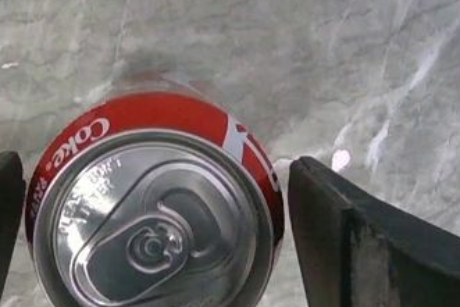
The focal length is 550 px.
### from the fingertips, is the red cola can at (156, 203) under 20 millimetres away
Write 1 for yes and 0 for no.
0

